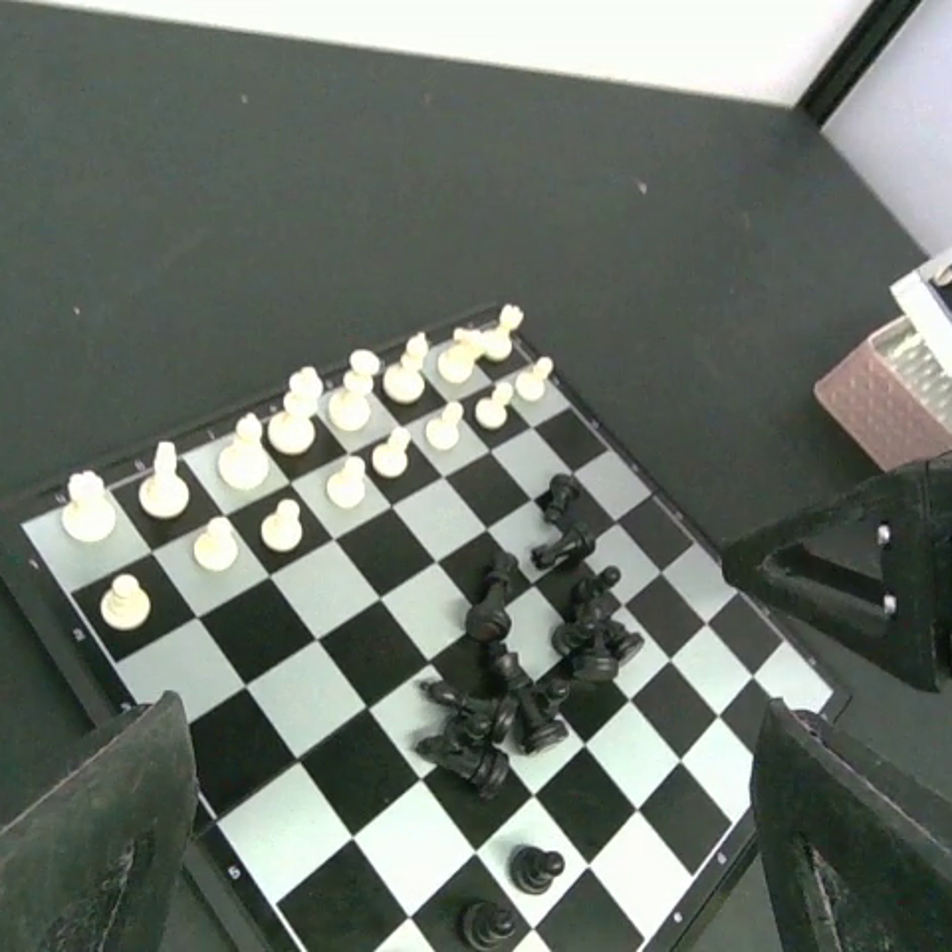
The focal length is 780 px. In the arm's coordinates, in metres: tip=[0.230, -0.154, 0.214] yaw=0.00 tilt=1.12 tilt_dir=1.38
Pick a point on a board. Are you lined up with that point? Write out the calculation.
Board: pixel (334, 843)
Where the gripper would land if lowered straight down: (254, 931)
Error right in the picture ≈ 0.022 m
Error up in the picture ≈ 0.027 m
Picture right, in the arm's axes = (cos(yaw), sin(yaw)) = (cos(0.00), sin(0.00)) = (1.000, 0.000)
Picture up, in the arm's axes = (-sin(yaw), cos(yaw)) = (0.000, 1.000)
Move = error right · picture right + error up · picture up = 0.022 · (1.000, 0.000) + 0.027 · (0.000, 1.000) = (0.022, 0.027) m
New position = tip + move = (0.230, -0.154) + (0.022, 0.027) = (0.252, -0.127) m
Distance to move = √(0.022² + 0.027²) = 0.035 m
Lined up (within 0.02 m)? 0.035 ≥ 0.02, so no
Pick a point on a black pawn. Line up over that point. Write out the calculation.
Black pawn: pixel (532, 867)
Where the gripper would land if lowered straight down: (254, 931)
Error right in the picture ≈ -0.008 m, ignoring height (the point only appears right of the landing spot because of the viewpoint)
Error up in the picture ≈ -0.019 m, ignoring height (the point only appears above the landing spot because of the viewpoint)
Picture right, in the arm's axes = (cos(yaw), sin(yaw)) = (cos(0.00), sin(0.00)) = (1.000, 0.000)
Picture up, in the arm's axes = (-sin(yaw), cos(yaw)) = (0.000, 1.000)
Move = error right · picture right + error up · picture up = -0.008 · (1.000, 0.000) + (-0.019) · (0.000, 1.000) = (-0.008, -0.019) m
New position = tip + move = (0.230, -0.154) + (-0.008, -0.019) = (0.222, -0.173) m
Distance to move = √((-0.008)² + (-0.019)²) = 0.021 m
Lined up before moving (within 0.02 m)? 0.021 ≥ 0.02, so no
